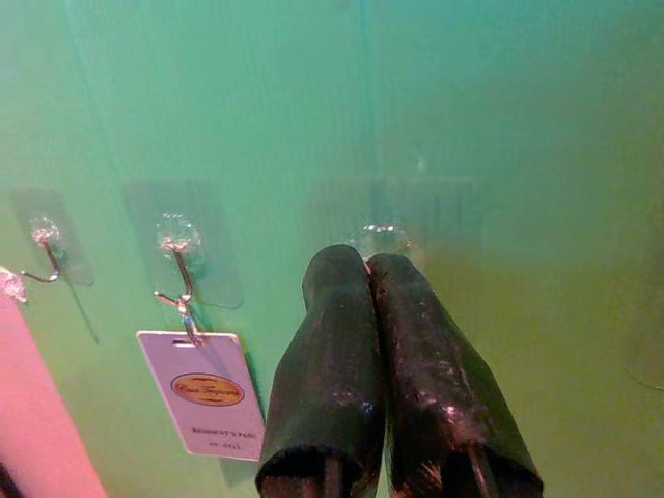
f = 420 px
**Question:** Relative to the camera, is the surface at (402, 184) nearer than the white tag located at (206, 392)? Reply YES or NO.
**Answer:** YES

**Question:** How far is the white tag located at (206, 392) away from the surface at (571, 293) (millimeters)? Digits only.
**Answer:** 164

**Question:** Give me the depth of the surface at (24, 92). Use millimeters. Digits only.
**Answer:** 178

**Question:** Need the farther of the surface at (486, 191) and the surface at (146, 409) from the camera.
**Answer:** surface at (146, 409)

